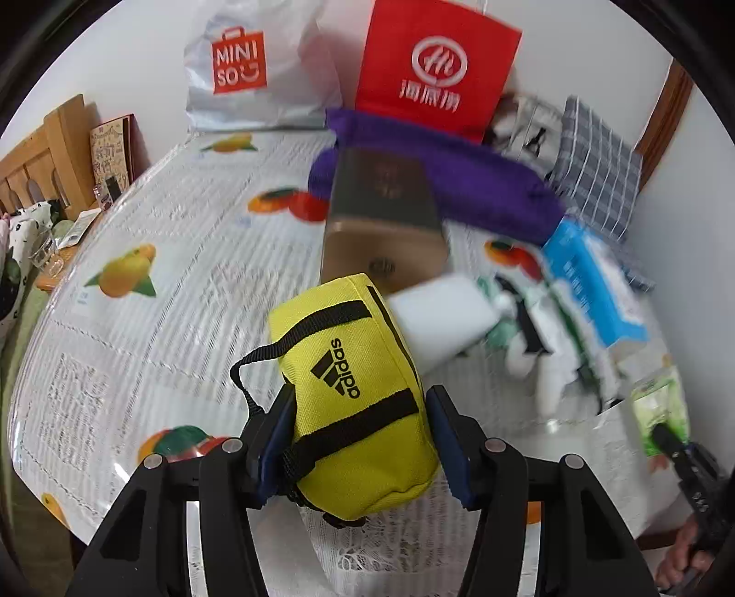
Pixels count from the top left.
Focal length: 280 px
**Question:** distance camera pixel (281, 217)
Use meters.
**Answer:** 0.243

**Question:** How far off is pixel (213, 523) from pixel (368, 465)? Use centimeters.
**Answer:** 5.9

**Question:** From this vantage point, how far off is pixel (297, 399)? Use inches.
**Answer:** 3.9

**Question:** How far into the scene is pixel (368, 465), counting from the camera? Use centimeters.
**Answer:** 9.1

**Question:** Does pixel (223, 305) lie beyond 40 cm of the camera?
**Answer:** No.

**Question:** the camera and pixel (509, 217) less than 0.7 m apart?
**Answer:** Yes.

